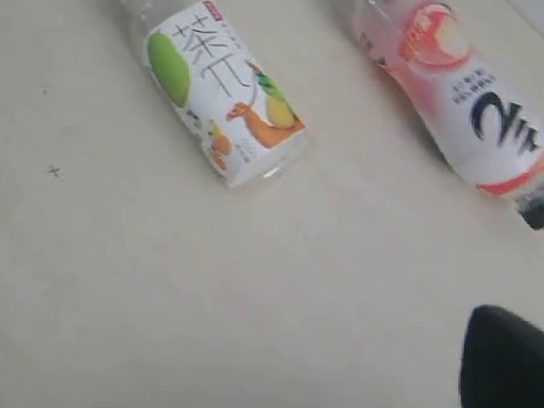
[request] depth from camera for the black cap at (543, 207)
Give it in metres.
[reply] 0.444 m from the camera.
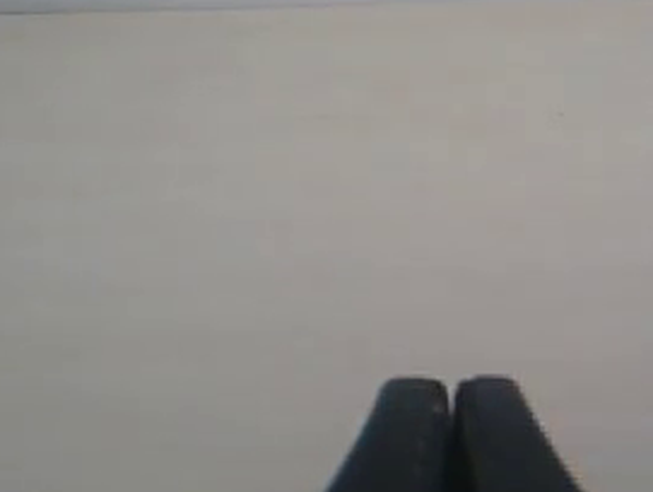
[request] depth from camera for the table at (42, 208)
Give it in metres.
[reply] 0.530 m from the camera.
